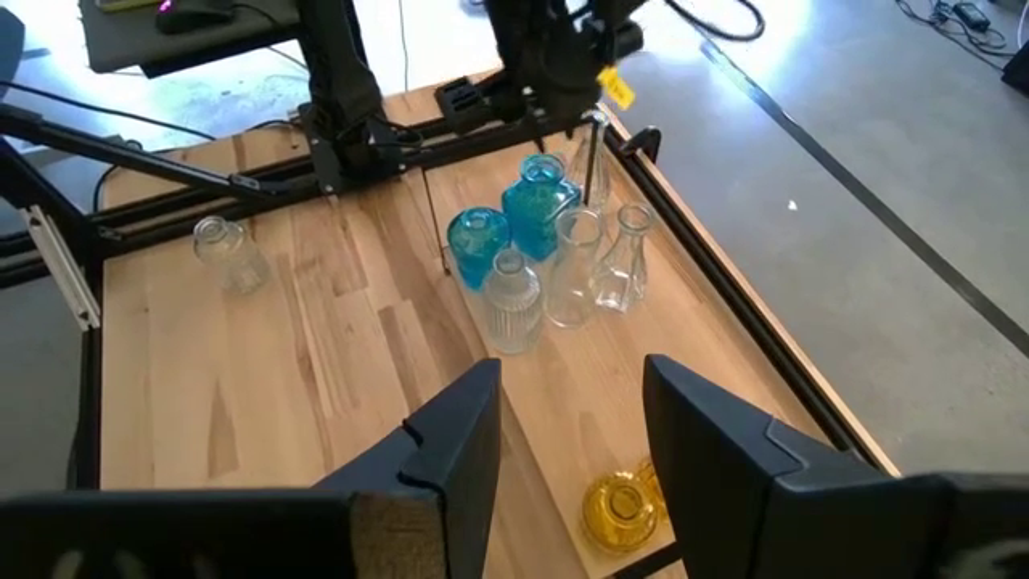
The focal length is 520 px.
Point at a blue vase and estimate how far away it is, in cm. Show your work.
Location: (476, 232)
Opposite edges: (458, 266), (494, 211)
Apparent size = √((494 - 458)² + (266 - 211)²) = 66 px
True size ≈ 7.0 cm
Distance from the camera = focal length · true size / apparent size = 520 · 7.0 / 66 = 55.2 cm
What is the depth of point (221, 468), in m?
0.541
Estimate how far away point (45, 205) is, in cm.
60.8
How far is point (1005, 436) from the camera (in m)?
1.431
